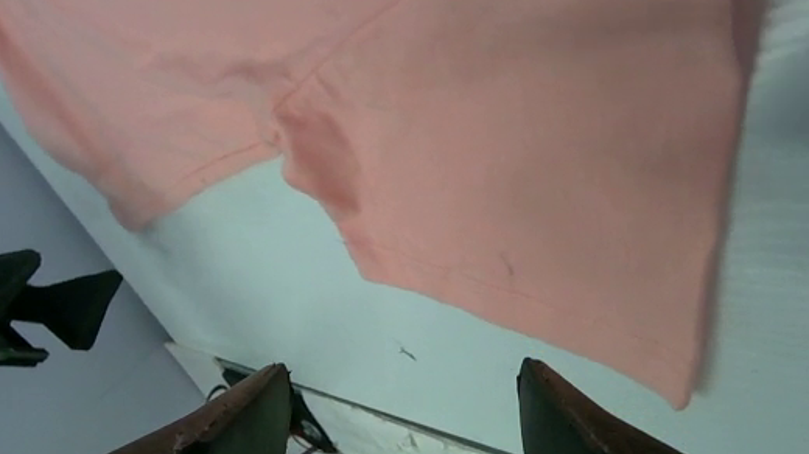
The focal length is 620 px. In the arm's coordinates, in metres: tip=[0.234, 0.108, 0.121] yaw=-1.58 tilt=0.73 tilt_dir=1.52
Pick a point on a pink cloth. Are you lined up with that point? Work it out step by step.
Pink cloth: at (504, 94)
Going straight down, the gripper lands at: (598, 193)
Error right in the image: about -0.037 m
Error up in the image: about 0.021 m
Image right, in the arm's axes = (cos(yaw), sin(yaw)) = (cos(-1.58), sin(-1.58)) = (-0.009, -1.000)
Image up, in the arm's axes = (-sin(yaw), cos(yaw)) = (1.000, -0.009)
Move = error right * image right + error up * image up = -0.037 * (-0.009, -1.000) + 0.021 * (1.000, -0.009) = (0.021, 0.037) m
New position = tip + move = (0.234, 0.108) + (0.021, 0.037) = (0.255, 0.145) m
Length of the move = sqrt(0.021^2 + 0.037^2) = 0.043 m
Lined up (within 0.02 m)? 0.043 >= 0.02, so no
